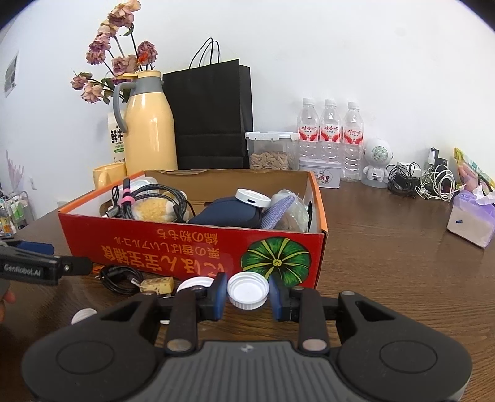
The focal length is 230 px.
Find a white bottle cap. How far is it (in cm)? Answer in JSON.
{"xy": [246, 288], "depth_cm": 12.4}
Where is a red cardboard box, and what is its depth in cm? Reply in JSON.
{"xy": [179, 250], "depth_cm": 20.7}
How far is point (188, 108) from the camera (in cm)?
57.5
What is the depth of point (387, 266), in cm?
24.3
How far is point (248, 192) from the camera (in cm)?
26.6
